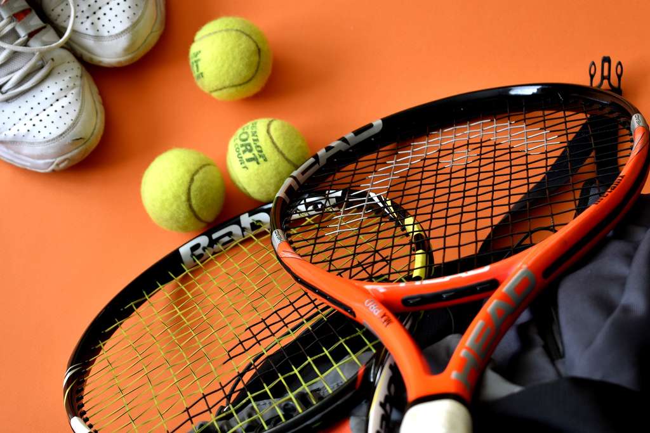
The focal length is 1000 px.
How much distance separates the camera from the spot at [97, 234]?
Estimated at 84.7 centimetres.
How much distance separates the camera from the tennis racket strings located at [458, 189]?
Estimated at 72.9 centimetres.
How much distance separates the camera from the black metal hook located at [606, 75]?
Estimated at 74.7 centimetres.
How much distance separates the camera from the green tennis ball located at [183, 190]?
Estimated at 77.5 centimetres.
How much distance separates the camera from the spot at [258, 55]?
Estimated at 81.8 centimetres.
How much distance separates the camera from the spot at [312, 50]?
Estimated at 86.6 centimetres.
